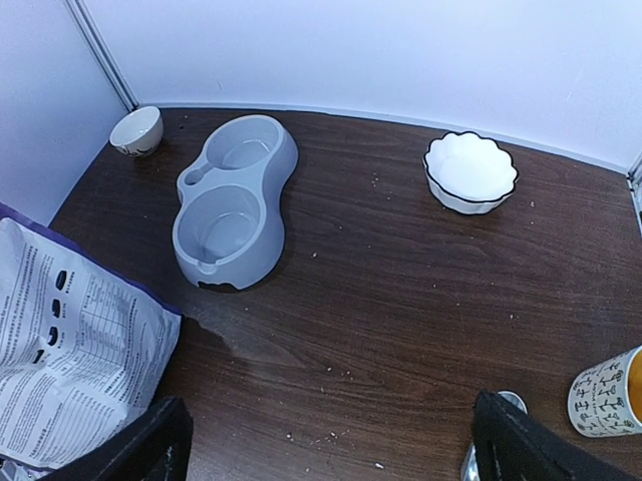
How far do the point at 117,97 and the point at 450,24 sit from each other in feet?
2.623

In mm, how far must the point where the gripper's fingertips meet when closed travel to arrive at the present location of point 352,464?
285

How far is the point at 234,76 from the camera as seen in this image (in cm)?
62.6

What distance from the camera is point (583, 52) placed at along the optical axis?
1.169 ft

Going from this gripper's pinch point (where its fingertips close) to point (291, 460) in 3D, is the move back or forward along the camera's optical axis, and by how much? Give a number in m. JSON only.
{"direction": "forward", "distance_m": 0.222}

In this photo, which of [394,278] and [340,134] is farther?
[340,134]

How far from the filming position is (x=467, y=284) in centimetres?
39.9

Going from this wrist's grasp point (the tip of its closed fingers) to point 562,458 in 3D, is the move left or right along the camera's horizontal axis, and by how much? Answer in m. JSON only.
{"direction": "right", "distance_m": 0.050}

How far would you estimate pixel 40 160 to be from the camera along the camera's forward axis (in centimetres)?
56.1

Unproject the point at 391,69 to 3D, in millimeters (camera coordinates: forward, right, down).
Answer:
(517, 111, -283)

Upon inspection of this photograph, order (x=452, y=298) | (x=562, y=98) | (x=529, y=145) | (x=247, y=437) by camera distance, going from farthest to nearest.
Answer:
(x=529, y=145) > (x=562, y=98) > (x=452, y=298) > (x=247, y=437)

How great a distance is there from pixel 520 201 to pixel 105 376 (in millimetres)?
582

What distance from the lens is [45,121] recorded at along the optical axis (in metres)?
0.547

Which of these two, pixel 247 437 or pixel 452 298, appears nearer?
pixel 247 437

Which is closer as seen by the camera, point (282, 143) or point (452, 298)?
point (452, 298)

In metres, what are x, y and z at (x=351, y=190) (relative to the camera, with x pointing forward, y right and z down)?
(0.500, 0.038, -0.069)

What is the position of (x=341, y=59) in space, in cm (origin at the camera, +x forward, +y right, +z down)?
(53.1, 2.7, -30.7)

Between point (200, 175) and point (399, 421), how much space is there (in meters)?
0.442

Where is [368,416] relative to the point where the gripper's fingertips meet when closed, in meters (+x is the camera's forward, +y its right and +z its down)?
(0.241, 0.045, 0.139)

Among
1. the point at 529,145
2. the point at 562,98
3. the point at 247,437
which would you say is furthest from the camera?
the point at 529,145

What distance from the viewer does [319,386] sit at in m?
0.358

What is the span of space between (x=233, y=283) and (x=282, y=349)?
0.348 ft

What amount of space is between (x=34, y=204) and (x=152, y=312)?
544 millimetres

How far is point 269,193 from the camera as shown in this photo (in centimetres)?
47.1

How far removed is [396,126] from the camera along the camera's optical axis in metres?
0.566

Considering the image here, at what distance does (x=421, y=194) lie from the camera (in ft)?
1.578

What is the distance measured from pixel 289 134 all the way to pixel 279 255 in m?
0.212
